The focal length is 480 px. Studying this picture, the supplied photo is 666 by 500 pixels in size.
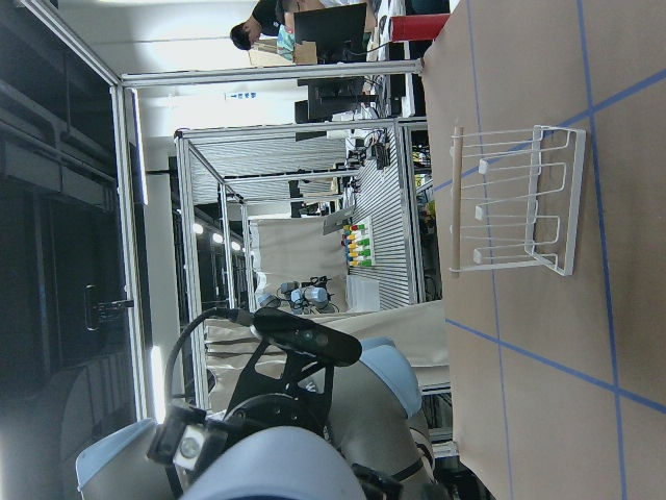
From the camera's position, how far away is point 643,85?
579mm

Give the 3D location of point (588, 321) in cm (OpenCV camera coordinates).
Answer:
(39.3, 11.2, 73.9)

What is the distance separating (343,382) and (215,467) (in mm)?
248

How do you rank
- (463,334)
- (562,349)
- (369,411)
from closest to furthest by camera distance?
1. (369,411)
2. (562,349)
3. (463,334)

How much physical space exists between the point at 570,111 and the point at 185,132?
67.32 inches

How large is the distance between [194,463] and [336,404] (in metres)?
0.203

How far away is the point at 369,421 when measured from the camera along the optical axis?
0.441 m

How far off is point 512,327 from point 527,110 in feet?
1.447

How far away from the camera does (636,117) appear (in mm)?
595

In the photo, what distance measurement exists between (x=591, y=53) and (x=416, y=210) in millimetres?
1462

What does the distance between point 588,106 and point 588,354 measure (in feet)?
1.230

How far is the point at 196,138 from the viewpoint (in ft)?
6.902

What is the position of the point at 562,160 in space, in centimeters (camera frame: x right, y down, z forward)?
(36.6, -14.0, 76.7)

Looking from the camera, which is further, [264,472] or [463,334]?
[463,334]

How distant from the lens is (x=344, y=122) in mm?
2075

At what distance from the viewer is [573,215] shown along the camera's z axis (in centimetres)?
74.1

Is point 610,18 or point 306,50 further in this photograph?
point 306,50

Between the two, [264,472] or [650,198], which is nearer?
[264,472]

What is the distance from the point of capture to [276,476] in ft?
0.624

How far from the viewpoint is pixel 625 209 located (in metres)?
0.633

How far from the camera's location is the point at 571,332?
78.8 cm

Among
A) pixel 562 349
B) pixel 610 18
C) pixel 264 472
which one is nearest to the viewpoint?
pixel 264 472

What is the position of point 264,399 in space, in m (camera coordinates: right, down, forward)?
(-0.046, 0.102, 0.326)
